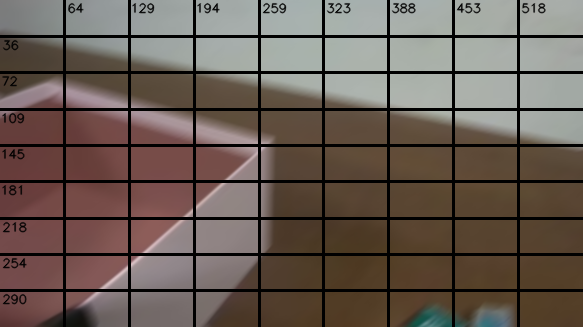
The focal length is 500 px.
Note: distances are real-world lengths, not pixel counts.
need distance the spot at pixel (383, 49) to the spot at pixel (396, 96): 6.3cm.
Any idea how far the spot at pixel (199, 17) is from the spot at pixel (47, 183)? 33.0cm.
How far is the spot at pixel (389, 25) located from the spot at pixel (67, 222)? 39.8cm.
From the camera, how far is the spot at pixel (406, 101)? 62.0cm.
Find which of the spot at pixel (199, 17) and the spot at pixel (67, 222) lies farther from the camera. The spot at pixel (199, 17).
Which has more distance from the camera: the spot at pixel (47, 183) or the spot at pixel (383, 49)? The spot at pixel (383, 49).
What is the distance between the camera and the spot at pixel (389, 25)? 58.3cm.
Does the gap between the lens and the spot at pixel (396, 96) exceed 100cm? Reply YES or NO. NO.
